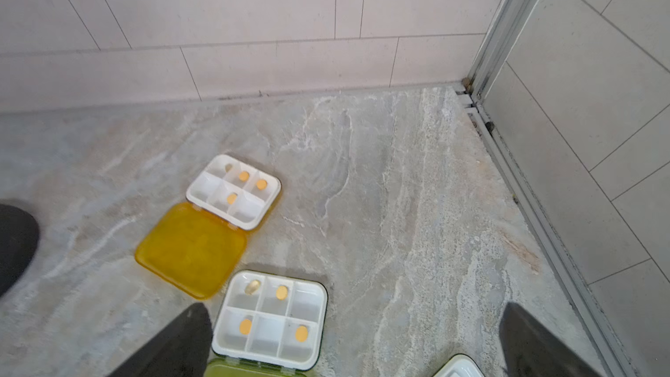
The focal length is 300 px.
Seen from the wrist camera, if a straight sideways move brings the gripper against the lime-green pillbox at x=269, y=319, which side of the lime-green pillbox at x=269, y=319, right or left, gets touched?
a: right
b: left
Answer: a
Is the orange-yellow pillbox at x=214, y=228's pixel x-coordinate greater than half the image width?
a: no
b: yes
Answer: a
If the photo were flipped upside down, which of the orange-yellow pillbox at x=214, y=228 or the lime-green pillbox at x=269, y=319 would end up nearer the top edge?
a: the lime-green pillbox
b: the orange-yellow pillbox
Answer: a
